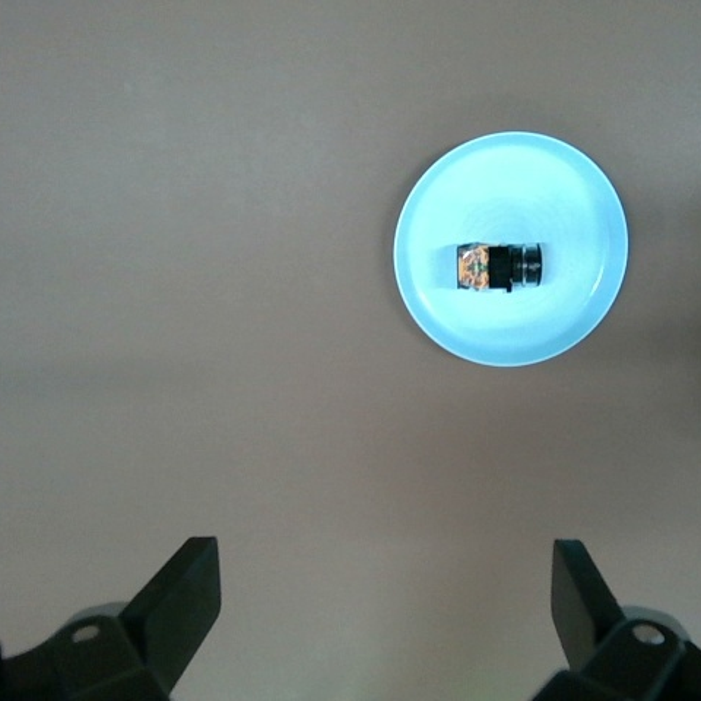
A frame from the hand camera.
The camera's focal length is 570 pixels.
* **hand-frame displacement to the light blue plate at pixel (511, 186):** right by 3 in, up by 7 in, forward by 12 in
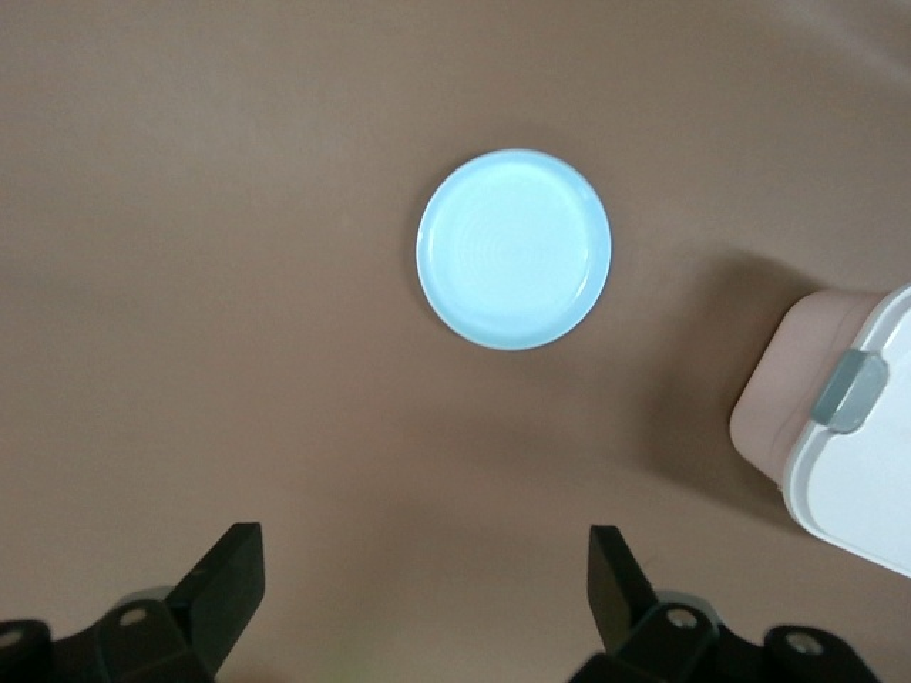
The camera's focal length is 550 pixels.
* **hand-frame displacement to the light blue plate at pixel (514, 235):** right by 2 in, up by 5 in, forward by 15 in
